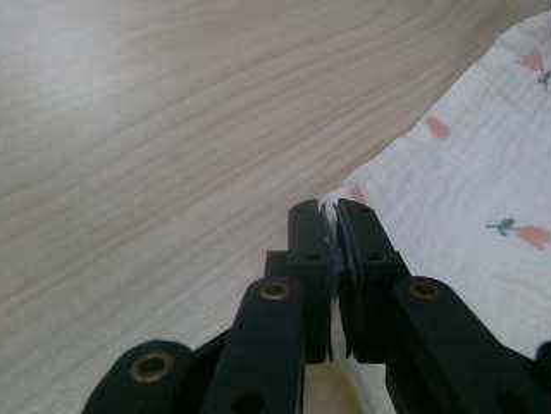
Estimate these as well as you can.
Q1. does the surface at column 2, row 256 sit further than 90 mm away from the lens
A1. Yes

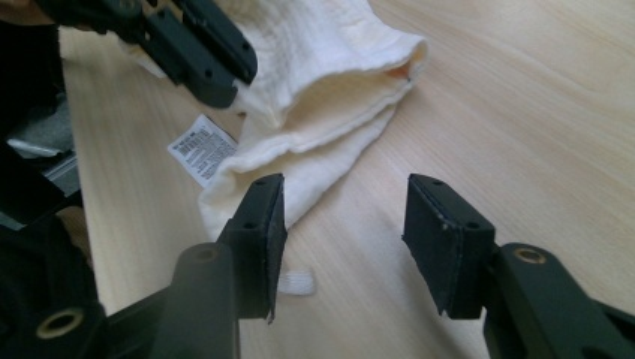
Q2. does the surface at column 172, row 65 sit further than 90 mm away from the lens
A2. Yes

